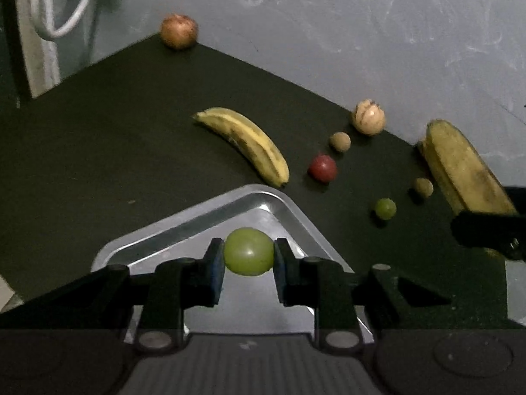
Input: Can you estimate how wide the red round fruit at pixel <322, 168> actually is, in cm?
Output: 3.3 centimetres
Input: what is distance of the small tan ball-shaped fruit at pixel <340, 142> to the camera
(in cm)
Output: 40.4 centimetres
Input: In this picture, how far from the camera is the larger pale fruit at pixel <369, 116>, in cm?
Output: 43.0 centimetres
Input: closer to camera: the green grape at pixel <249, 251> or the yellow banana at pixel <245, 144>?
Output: The green grape
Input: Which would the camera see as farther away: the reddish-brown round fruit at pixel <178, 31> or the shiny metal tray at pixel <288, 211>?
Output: The reddish-brown round fruit
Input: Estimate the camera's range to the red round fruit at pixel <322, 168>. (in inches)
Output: 14.0 inches
